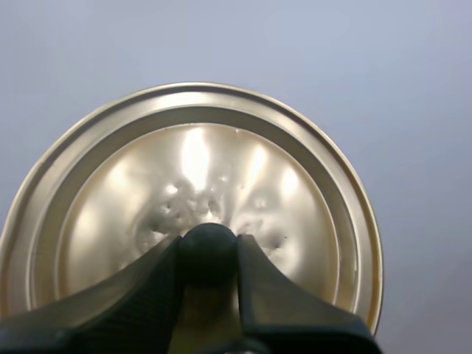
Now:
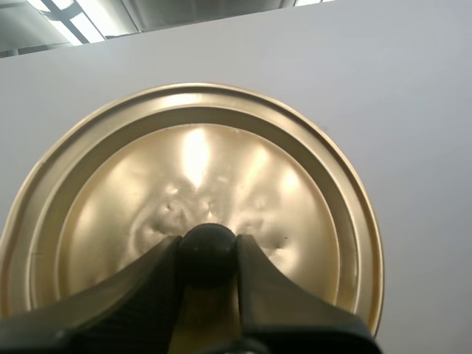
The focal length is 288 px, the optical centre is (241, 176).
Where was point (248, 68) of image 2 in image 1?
out of view
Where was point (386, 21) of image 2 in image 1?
out of view
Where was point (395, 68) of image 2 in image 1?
out of view
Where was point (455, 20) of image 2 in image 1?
out of view
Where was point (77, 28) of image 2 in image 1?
out of view
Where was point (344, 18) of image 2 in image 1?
out of view
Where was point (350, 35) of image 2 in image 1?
out of view
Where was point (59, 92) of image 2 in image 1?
out of view
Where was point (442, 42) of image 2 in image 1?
out of view
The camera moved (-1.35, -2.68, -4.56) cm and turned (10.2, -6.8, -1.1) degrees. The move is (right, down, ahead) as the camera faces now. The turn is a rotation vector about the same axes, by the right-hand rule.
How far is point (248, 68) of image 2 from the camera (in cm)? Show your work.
Match in image 1: out of view, so can't triangulate
Depth by eye ≈ 38.9 cm
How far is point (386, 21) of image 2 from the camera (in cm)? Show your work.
Match in image 1: out of view, so can't triangulate
Depth by eye ≈ 40.5 cm
